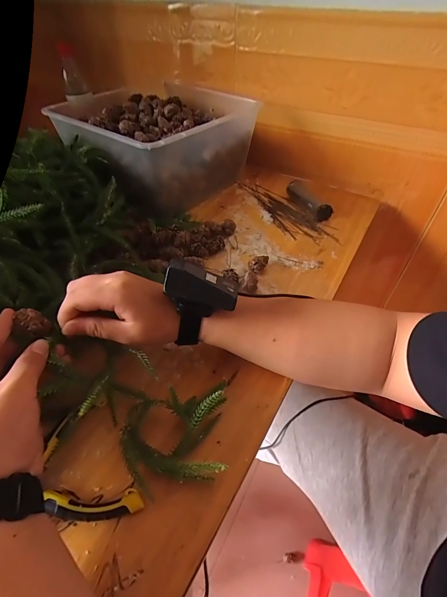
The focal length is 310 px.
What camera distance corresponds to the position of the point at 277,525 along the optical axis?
83.7cm

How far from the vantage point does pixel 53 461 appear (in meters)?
0.285

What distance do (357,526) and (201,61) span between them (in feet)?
2.922

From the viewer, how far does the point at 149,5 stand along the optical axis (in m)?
0.649

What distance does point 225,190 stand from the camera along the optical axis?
663 mm

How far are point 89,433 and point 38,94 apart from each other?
3.449 ft

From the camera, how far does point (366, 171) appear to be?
2.047ft

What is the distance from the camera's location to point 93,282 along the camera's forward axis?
0.961 ft

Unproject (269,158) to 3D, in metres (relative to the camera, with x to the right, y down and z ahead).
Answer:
(0.104, -0.313, 0.696)

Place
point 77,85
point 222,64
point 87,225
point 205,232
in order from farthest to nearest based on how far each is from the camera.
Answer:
point 77,85 → point 222,64 → point 205,232 → point 87,225

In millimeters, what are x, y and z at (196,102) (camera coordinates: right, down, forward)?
(-63, -451, 715)

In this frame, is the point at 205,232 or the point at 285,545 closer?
the point at 205,232

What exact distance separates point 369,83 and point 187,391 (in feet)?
1.945

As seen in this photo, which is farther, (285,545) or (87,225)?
(285,545)

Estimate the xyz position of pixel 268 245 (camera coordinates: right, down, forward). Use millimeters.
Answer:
(74, -87, 513)

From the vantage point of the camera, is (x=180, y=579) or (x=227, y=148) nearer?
(x=180, y=579)

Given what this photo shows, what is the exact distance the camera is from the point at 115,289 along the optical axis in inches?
11.08

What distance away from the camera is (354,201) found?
0.621 m

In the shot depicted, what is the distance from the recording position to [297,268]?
481mm

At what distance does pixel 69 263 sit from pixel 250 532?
0.841m

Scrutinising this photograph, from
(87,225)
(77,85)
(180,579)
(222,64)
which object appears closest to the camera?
(180,579)

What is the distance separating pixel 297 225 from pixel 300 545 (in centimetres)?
81.8

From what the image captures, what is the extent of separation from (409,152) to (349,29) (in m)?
0.235
